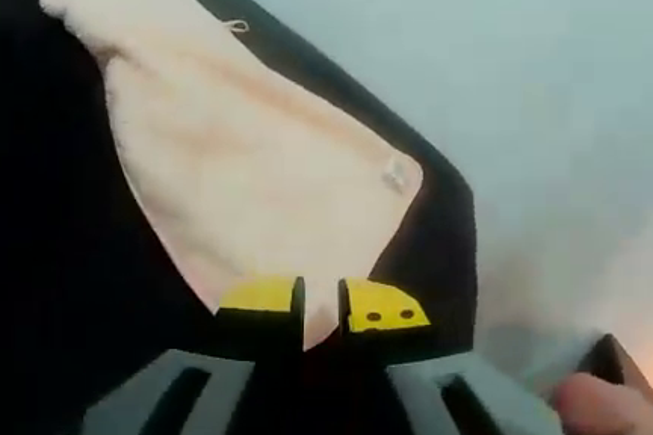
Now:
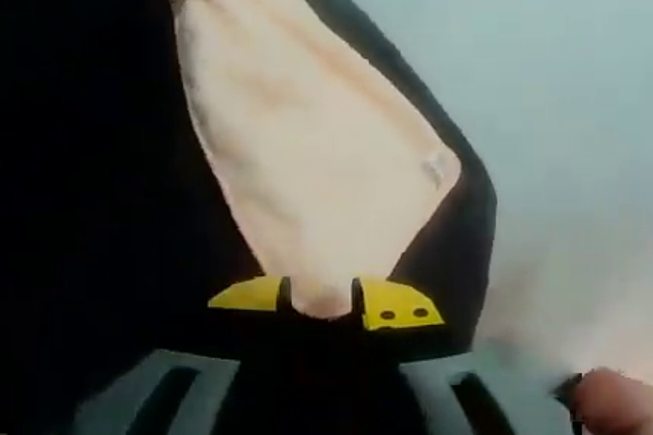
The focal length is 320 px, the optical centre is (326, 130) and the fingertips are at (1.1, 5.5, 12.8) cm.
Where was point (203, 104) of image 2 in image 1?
[131, 162]
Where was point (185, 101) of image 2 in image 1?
[118, 161]
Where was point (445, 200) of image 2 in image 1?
[412, 204]
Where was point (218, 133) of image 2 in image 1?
[148, 188]
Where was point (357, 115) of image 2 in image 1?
[297, 143]
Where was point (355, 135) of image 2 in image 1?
[297, 163]
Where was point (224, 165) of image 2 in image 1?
[160, 218]
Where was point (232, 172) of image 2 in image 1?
[168, 225]
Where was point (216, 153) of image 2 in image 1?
[151, 207]
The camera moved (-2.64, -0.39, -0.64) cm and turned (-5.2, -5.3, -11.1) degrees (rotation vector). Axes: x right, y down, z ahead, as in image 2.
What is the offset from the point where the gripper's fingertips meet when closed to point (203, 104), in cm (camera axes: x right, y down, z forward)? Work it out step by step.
Same point in image 1: (131, 162)
Lens distortion: too large to triangulate
Estimated depth ~ 18.4 cm
Right of the camera ~ -7.4 cm
Down from the camera ~ -1.5 cm
Offset = (right, down, depth) - fingertips = (-7.4, -1.5, 18.4) - (1.1, 5.5, 12.8) = (-8.5, -7.0, 5.6) cm
Would closing now pinch that exact spot? no
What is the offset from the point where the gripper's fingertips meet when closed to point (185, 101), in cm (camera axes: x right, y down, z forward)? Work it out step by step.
Same point in image 1: (118, 161)
Lens distortion: too large to triangulate
Estimated depth ~ 18.4 cm
Right of the camera ~ -8.7 cm
Down from the camera ~ -1.7 cm
Offset = (right, down, depth) - fingertips = (-8.7, -1.7, 18.4) - (1.1, 5.5, 12.8) = (-9.8, -7.2, 5.6) cm
Would closing now pinch that exact spot? no
